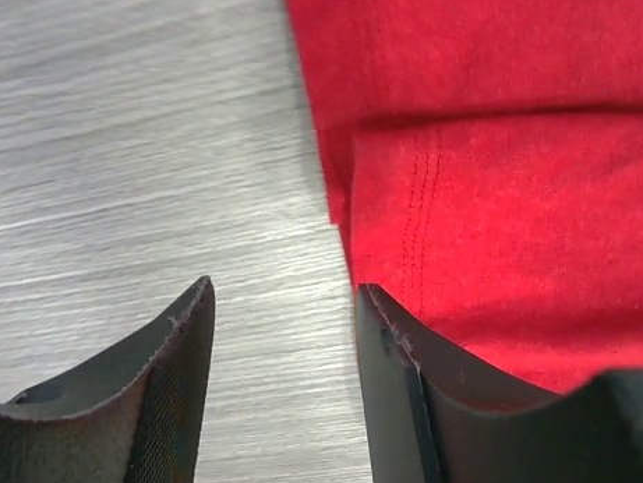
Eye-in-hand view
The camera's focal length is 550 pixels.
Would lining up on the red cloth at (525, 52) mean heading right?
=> Yes.
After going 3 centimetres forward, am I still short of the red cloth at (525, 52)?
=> Yes.
